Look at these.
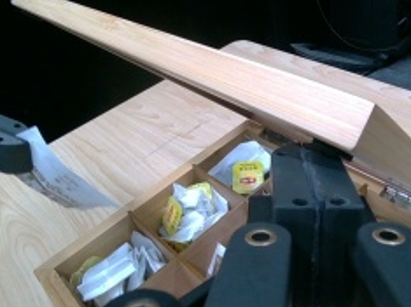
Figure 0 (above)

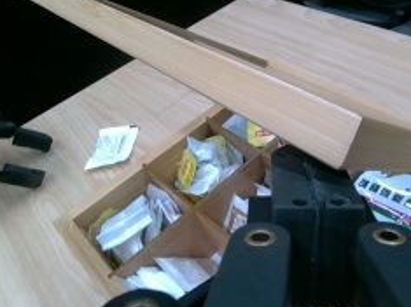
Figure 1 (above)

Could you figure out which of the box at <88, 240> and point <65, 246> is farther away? Point <65, 246>.
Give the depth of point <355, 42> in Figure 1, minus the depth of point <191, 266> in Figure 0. 21.8 centimetres.
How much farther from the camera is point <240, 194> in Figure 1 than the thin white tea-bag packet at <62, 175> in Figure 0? 8.3 centimetres.
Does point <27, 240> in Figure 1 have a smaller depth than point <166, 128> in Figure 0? Yep.
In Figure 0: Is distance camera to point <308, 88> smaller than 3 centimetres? Nope.
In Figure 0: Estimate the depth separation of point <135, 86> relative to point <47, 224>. 76.1 centimetres.
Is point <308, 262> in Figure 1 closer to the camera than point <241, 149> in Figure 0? Yep.
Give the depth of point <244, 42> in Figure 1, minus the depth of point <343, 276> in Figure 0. 49.0 centimetres.
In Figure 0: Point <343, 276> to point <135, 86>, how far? 119.4 centimetres.
